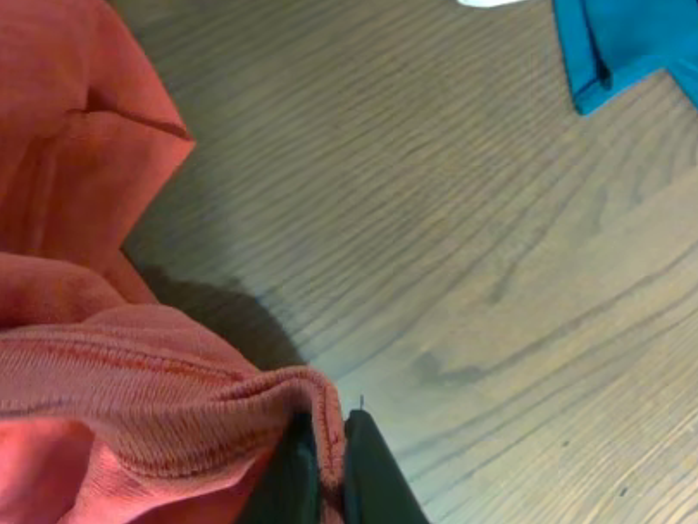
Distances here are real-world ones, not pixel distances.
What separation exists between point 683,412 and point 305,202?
1.038 ft

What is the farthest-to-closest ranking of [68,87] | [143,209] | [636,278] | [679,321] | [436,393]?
1. [679,321]
2. [636,278]
3. [436,393]
4. [143,209]
5. [68,87]

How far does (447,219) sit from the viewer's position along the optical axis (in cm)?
26.8

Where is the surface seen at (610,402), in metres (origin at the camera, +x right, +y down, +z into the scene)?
(0.161, 0.087, 0.349)

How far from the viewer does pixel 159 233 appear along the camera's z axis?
20.9cm

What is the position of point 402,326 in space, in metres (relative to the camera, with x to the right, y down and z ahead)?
(0.025, 0.031, 0.268)

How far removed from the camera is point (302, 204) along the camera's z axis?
0.763ft

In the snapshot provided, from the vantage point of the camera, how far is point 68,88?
0.555ft

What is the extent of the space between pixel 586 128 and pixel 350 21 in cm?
14.6

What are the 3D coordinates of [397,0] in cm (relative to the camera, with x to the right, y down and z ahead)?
(2.0, -11.0, 23.5)

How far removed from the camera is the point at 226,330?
228 millimetres

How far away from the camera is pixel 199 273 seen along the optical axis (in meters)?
0.22

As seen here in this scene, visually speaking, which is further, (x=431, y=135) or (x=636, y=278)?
(x=636, y=278)

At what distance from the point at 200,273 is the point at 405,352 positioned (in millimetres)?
108

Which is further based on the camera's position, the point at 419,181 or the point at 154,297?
the point at 419,181

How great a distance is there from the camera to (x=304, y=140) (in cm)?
22.8

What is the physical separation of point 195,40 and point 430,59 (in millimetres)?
103

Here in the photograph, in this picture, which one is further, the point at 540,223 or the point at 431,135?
the point at 540,223

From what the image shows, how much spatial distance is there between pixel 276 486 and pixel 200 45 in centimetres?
17.8

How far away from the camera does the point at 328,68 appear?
22.6cm

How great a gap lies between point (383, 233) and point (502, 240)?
70mm

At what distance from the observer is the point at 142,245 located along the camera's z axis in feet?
0.68

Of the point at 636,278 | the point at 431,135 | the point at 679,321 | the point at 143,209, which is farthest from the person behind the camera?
the point at 679,321
